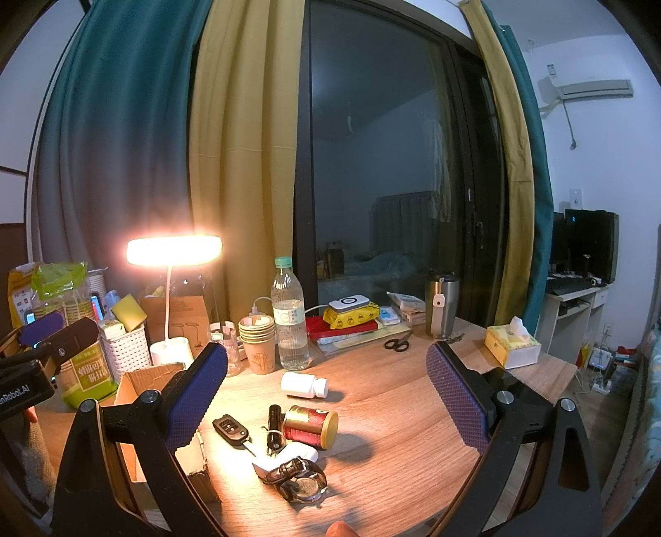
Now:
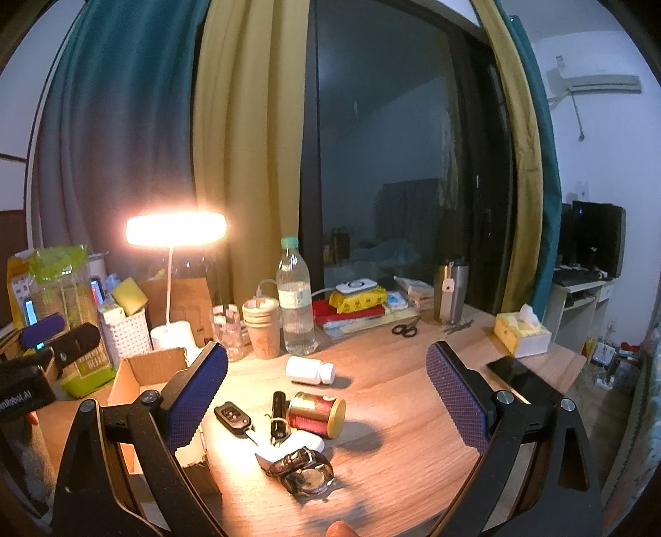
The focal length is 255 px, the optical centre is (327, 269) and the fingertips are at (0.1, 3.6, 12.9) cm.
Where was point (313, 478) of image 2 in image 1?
[307, 486]
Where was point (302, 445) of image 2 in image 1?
[297, 454]
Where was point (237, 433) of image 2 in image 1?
[235, 444]
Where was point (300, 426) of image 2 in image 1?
[295, 438]
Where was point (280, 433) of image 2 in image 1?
[276, 444]
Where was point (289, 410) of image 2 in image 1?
[284, 422]
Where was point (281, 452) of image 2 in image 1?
[277, 461]
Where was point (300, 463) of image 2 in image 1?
[295, 472]
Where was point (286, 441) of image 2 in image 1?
[281, 451]
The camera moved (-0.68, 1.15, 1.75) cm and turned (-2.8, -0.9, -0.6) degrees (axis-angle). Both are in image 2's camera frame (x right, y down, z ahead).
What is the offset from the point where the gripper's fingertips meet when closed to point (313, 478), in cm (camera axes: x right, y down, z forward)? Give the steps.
Match in image 1: (307, 486)
Lens distortion: too large to triangulate
Depth ~ 20.1 cm
Right of the camera ~ -1.4 cm
Down from the camera ~ 22.0 cm
From the fingertips = (right, down, depth) - fingertips = (-1.4, 22.0, 20.1) - (0.1, 3.6, 12.9) = (-1.5, 18.4, 7.2) cm
Between the fingers? no
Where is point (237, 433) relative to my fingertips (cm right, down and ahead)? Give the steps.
Match in image 1: (235, 444)
Lens distortion: too large to triangulate
Depth ~ 27.7 cm
Right of the camera ~ -12.1 cm
Down from the camera ~ 22.1 cm
From the fingertips = (right, down, depth) - fingertips = (-12.1, 22.1, 27.7) - (0.1, 3.6, 12.9) = (-12.2, 18.5, 14.8) cm
Between the fingers? no
